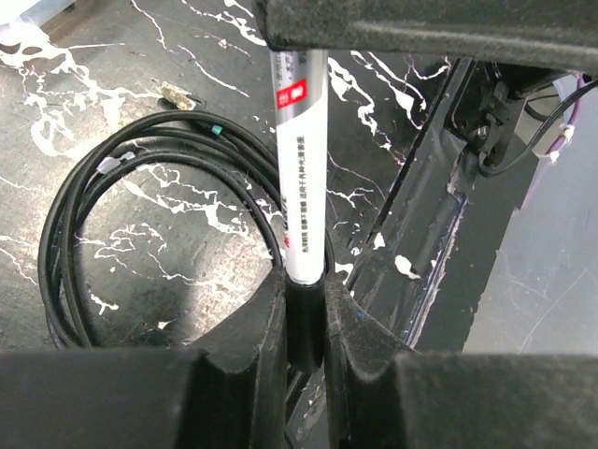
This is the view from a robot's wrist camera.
d_depth(pixel column 2, row 67, pixel column 310, row 116)	0.15 m
d_depth(pixel column 539, row 180, pixel column 295, row 139)	0.32 m
d_depth(pixel column 191, row 135, pixel column 64, row 270)	0.04 m
spatial distance pixel column 64, row 270 to pixel column 191, row 135	0.10 m
pixel column 45, row 254 camera distance	0.21 m
